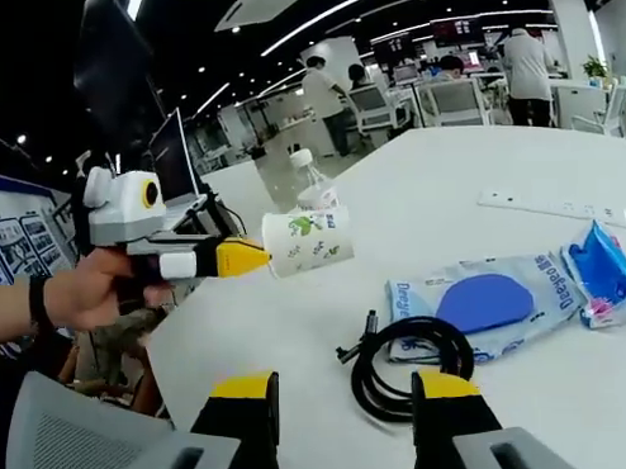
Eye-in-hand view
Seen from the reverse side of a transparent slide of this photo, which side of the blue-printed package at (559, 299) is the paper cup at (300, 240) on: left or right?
right
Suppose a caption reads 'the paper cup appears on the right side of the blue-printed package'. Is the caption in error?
yes
